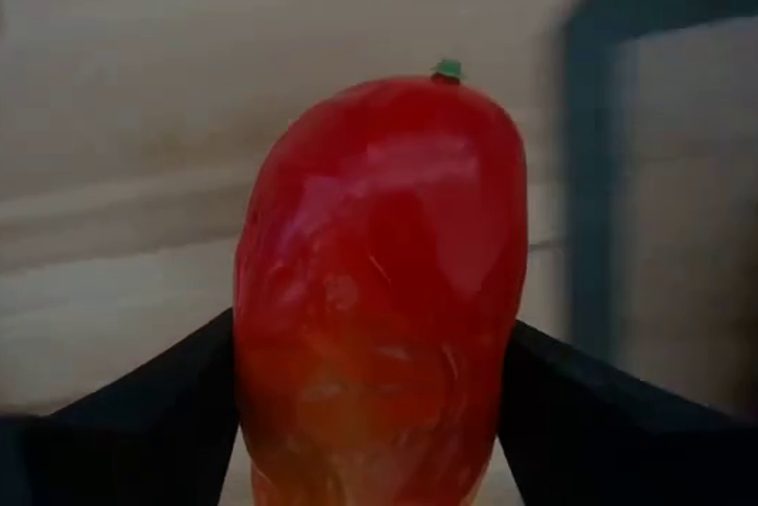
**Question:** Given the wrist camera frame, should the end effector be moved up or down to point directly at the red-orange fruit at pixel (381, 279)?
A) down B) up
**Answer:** B

